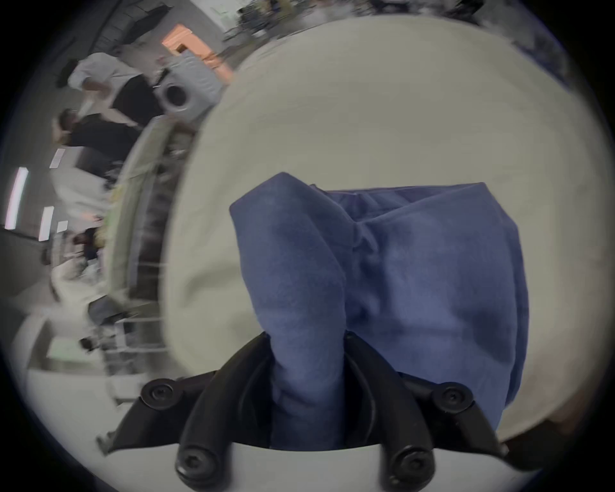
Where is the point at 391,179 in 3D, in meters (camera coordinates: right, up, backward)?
(0.073, 0.058, -0.140)

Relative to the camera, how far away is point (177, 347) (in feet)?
0.829

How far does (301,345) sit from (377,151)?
17.1 cm

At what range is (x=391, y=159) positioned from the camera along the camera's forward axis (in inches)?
5.65

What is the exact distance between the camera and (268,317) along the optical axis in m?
0.071

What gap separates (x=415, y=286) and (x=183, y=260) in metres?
0.313

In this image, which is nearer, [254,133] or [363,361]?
[363,361]

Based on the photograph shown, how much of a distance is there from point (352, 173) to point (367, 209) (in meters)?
0.053

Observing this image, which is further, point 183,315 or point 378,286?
point 183,315

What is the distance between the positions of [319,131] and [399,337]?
8.64 inches

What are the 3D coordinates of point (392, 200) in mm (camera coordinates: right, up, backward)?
(61, 33, -119)

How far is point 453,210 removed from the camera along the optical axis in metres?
0.093

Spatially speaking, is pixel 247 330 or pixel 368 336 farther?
pixel 247 330

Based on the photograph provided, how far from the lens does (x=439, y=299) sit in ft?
0.310

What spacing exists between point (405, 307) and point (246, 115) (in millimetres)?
384

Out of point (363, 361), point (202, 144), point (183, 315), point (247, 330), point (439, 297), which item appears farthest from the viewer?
point (202, 144)

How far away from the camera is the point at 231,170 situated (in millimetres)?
244

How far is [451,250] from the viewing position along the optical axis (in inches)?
3.70

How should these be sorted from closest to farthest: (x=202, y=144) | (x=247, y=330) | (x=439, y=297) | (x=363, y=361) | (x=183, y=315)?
1. (x=363, y=361)
2. (x=439, y=297)
3. (x=247, y=330)
4. (x=183, y=315)
5. (x=202, y=144)

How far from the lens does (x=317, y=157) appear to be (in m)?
0.179

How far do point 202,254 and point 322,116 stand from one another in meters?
0.244

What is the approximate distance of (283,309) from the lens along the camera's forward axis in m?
0.069

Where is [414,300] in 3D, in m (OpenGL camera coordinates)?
(0.067, -0.034, -0.099)
